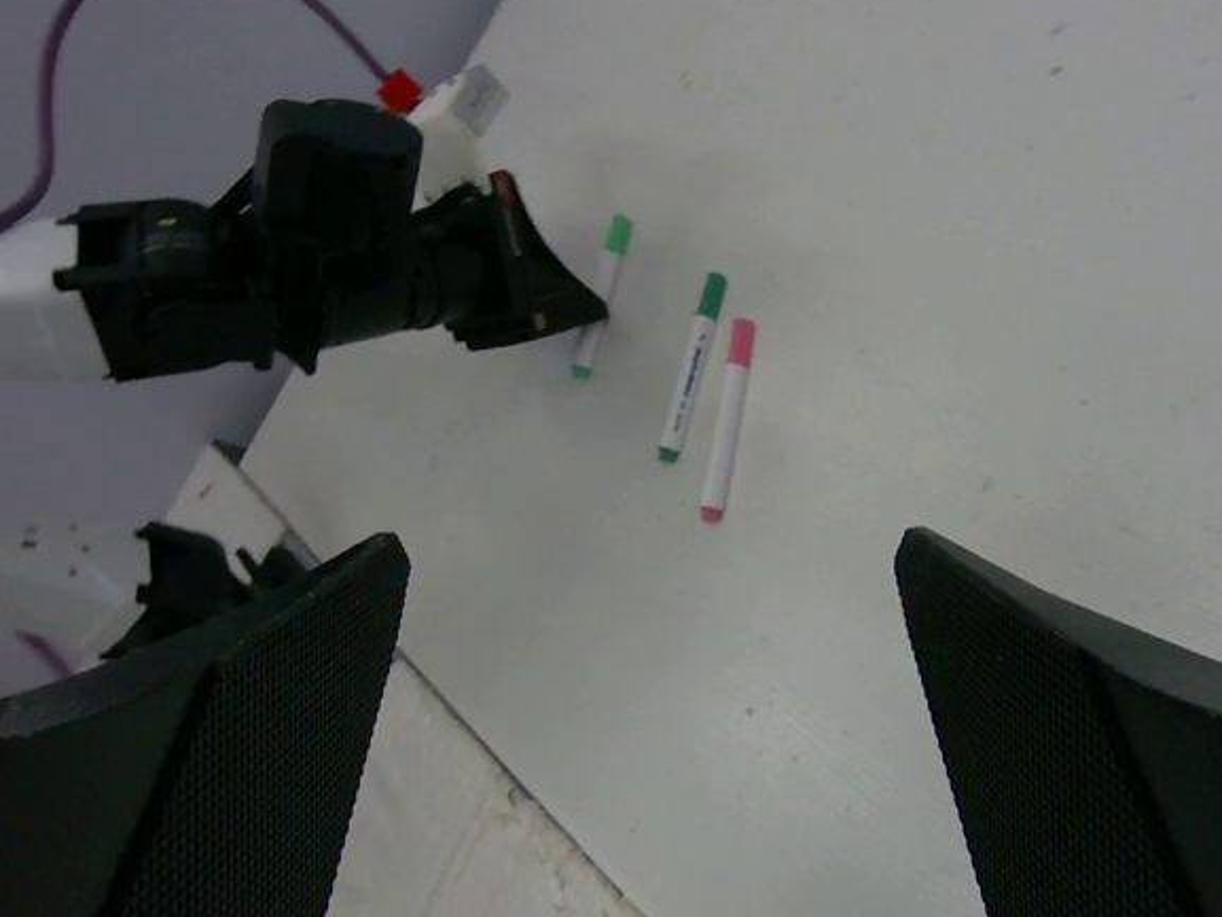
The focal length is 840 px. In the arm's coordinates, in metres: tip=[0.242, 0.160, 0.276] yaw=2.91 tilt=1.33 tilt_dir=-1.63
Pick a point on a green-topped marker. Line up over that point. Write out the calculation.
Green-topped marker: pixel (708, 314)
Where the gripper would land: (1011, 667)
Error right in the picture ≈ -0.146 m
Error up in the picture ≈ 0.220 m
Picture right, in the arm's axes = (cos(yaw), sin(yaw)) = (cos(2.91), sin(2.91)) = (-0.973, 0.230)
Picture up, in the arm's axes = (-sin(yaw), cos(yaw)) = (-0.230, -0.973)
Move = error right × picture right + error up × picture up = -0.146 × (-0.973, 0.230) + 0.220 × (-0.230, -0.973) = (0.091, -0.248) m
Target = tip + move = (0.242, 0.160) + (0.091, -0.248) = (0.333, -0.088) m
Distance to move = √(0.091² + (-0.248)²) = 0.264 m
Already lined up (within 0.02 m)? 0.264 ≥ 0.02, so no
